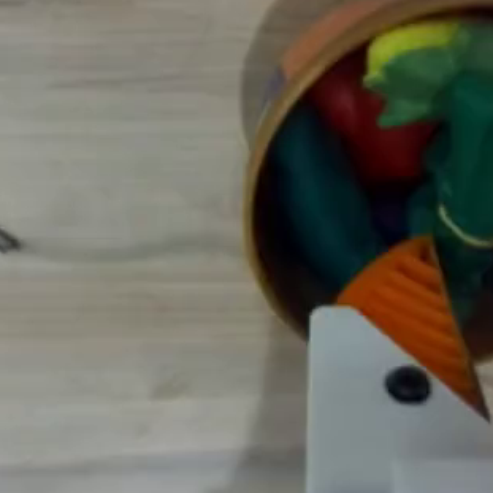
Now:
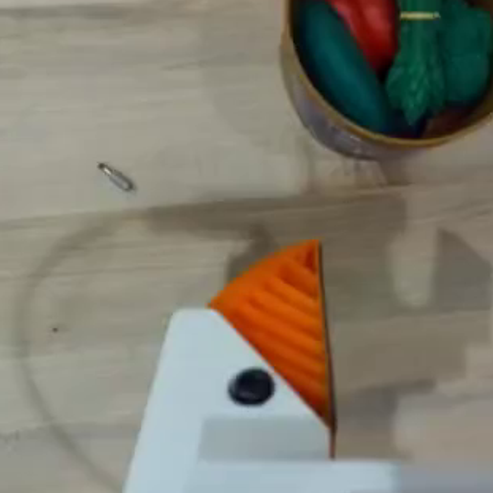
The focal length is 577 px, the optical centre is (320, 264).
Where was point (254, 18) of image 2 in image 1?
[228, 185]
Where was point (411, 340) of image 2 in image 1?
out of view
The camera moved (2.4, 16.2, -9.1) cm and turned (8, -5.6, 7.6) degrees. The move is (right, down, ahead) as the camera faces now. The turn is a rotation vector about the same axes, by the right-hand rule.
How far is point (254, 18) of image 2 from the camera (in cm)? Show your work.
Same point in image 1: (228, 185)
Lens distortion: small
With the camera's turn undone = (228, 185) rotated by (-8, 5.6, -7.6) degrees = (281, 275)
Disparity in y = 275 - 18 = 257 px
Pixels from centre = 275 - 264 = 11 px
Depth = (focal length × move down - pixels from centre × move ahead) / disparity = (577 × 16.2 - 11 × (-9.1)) / 257 = (9347.4 - (-100.1)) / 257 = 9447.5 / 257 = 36.8 cm
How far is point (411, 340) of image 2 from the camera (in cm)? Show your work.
Same point in image 1: out of view, so can't triangulate
Depth ≈ 38.1 cm
